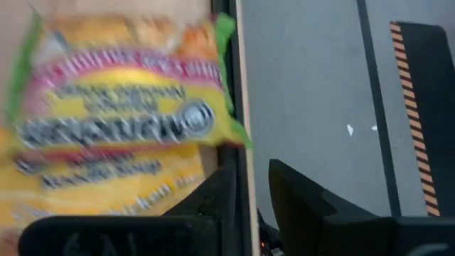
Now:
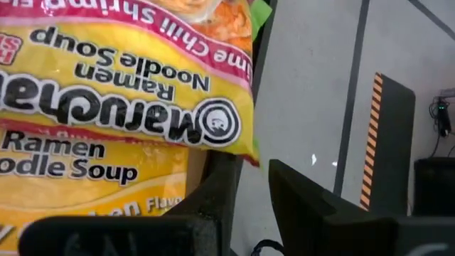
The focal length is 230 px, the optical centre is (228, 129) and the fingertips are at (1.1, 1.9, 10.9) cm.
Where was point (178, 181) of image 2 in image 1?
[195, 163]
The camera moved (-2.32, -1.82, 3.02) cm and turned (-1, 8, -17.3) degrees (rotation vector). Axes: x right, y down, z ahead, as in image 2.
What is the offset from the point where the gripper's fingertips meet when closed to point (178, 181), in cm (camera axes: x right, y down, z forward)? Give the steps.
Match in image 1: (195, 163)
Lens distortion: small
With the camera's turn undone = (195, 163) rotated by (1, -8, 17.3) degrees = (154, 143)
Disparity in y = 143 - 181 = -38 px
Pixels from centre = 143 - 129 = 14 px
Depth = (focal length · move down - pixels from centre · move ahead) / disparity = (230 · (-1.82) - 14 · 3.02) / (-38) = (-418.6 - 42.28) / (-38) = -460.88 / (-38) = 12.1 cm
Right of the camera = (x - centre x) · depth / focal length = (178 - 228) · 12.1 / 230 = -2.6 cm
Down from the camera = (y - centre y) · depth / focal length = (181 - 129) · 12.1 / 230 = 2.7 cm
Offset = (right, down, depth) - fingertips = (-2.6, 2.7, 12.1) - (1.1, 1.9, 10.9) = (-3.7, 0.8, 1.2) cm
Between the fingers? maybe
